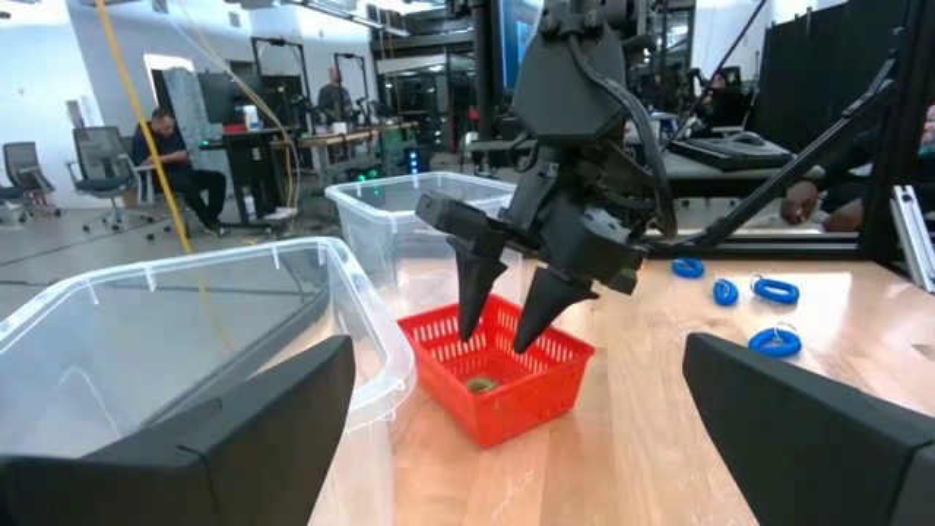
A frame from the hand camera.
**Question:** In this wrist-cam shot, is the red basket at <536, 377> right of the fingers? Answer yes or no.
**Answer:** yes

**Question:** Tell me whether the jaws would still fall short of the red basket at <536, 377> once pushed 400 mm along their axis. Answer yes or no.
**Answer:** no

